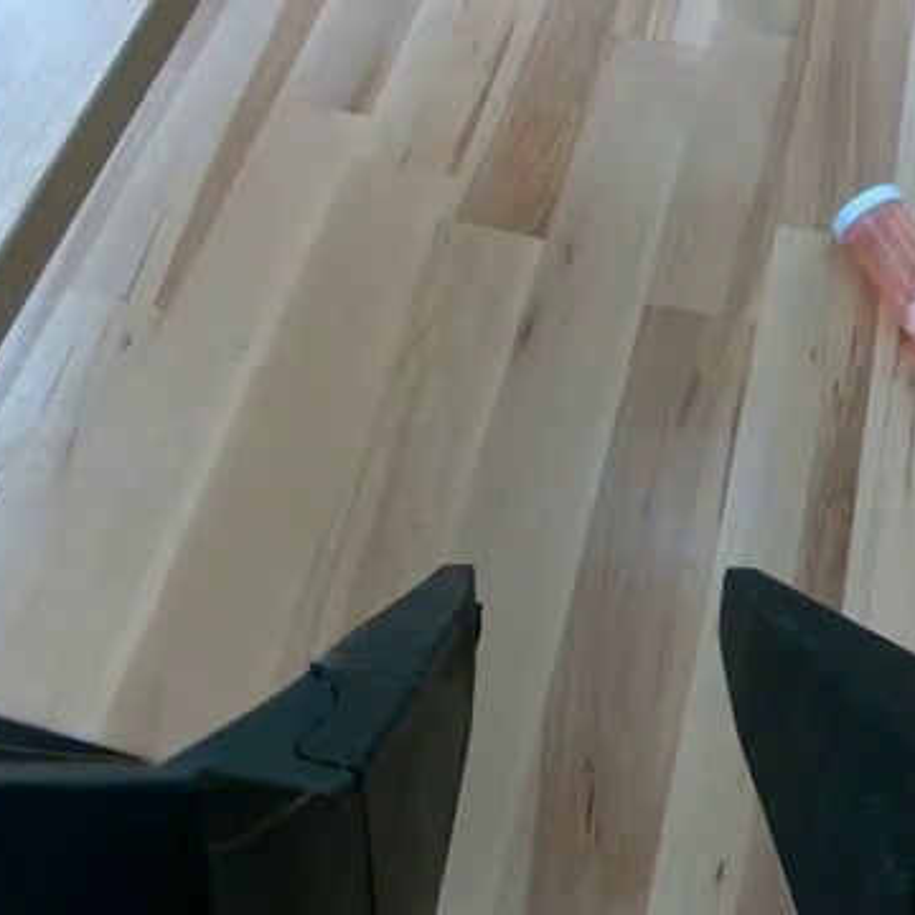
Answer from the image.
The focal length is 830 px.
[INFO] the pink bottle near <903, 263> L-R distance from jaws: right: 123 millimeters
